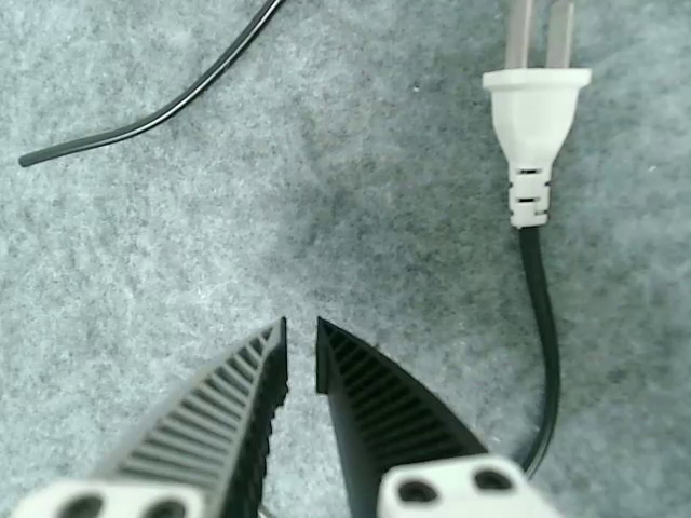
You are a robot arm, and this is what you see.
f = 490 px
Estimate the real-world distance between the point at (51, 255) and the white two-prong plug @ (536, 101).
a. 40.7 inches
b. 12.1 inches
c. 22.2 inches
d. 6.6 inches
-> d
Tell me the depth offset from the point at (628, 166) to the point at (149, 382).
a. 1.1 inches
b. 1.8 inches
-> b
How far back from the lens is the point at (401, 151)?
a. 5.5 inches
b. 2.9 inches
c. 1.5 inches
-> a
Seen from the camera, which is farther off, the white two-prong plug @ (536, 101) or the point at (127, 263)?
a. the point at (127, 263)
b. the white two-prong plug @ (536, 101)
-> a
